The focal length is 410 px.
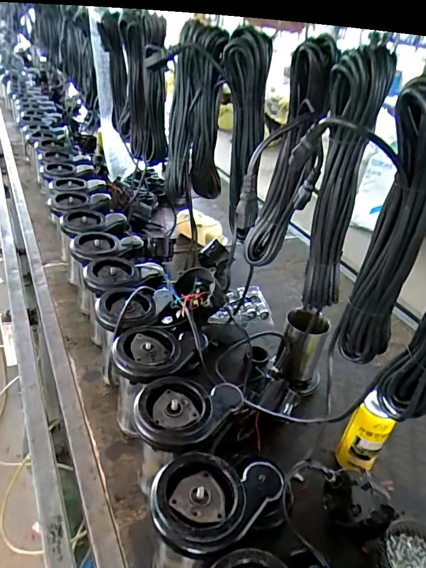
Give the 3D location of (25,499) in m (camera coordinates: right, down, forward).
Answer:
(-0.637, 0.733, 1.403)

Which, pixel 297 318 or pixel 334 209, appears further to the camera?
pixel 297 318

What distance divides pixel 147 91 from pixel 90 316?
1.962 feet

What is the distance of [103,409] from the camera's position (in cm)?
79.8

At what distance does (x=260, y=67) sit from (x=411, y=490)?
2.525 feet

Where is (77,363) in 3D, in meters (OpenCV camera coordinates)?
(-0.293, 0.172, 0.896)

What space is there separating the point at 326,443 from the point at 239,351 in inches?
11.37

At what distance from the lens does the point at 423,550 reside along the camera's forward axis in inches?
24.75

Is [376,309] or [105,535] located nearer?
[376,309]

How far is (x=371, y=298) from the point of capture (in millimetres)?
508

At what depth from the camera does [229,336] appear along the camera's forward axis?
0.963 meters

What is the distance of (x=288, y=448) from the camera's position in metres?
0.810

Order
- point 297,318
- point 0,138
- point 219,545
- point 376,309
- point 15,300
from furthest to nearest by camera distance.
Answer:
point 0,138
point 15,300
point 297,318
point 376,309
point 219,545

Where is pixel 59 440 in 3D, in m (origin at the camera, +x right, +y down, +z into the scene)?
(-0.568, 0.580, 1.528)

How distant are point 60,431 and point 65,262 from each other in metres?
0.689

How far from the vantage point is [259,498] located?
518mm

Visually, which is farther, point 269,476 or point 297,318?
point 297,318

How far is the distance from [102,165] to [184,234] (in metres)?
0.610

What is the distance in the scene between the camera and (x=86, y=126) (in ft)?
6.873

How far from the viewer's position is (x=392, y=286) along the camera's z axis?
0.487m

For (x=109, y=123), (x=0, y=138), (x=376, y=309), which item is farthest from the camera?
(x=0, y=138)

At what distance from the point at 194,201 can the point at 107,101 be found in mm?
522

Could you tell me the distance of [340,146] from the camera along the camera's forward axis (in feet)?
1.641
